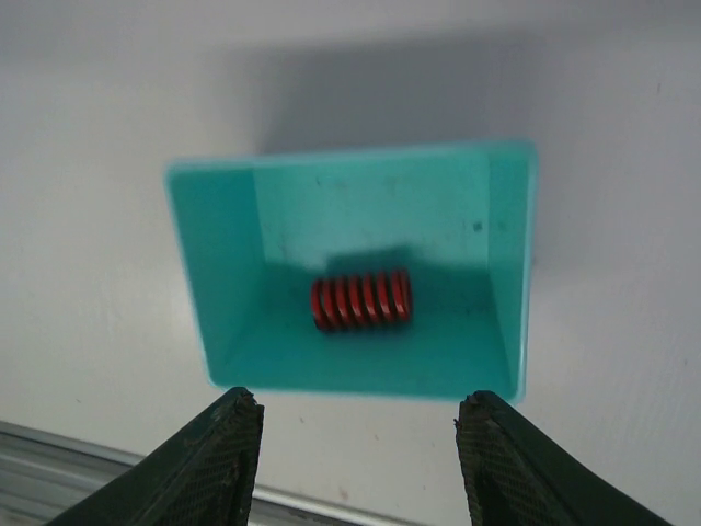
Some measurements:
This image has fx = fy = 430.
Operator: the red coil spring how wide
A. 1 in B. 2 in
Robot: A.
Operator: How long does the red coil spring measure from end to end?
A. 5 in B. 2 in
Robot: B.
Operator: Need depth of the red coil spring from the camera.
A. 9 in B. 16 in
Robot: A.
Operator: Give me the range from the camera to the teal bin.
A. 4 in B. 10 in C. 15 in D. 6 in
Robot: B.
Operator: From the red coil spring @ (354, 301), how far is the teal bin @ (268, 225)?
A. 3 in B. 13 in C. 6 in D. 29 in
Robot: A.
